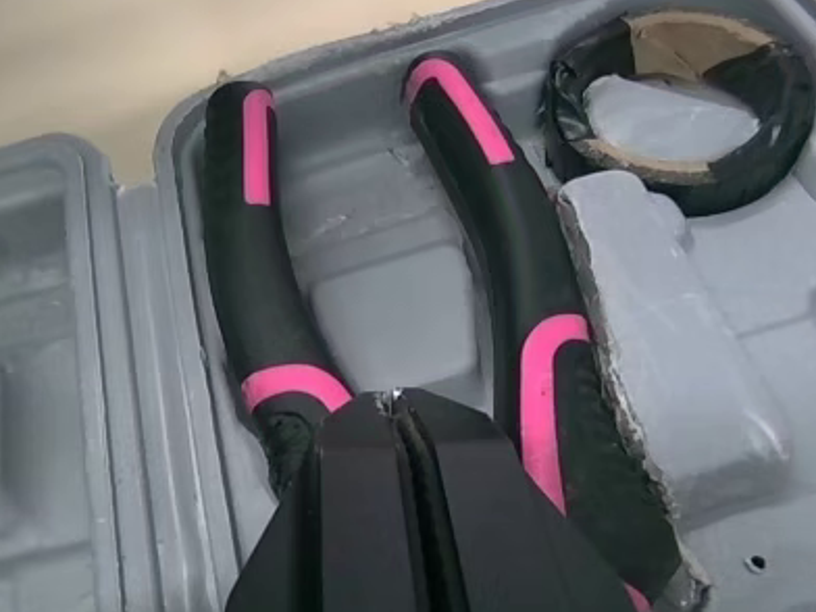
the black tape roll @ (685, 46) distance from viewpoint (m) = 0.15
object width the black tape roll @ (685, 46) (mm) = 45
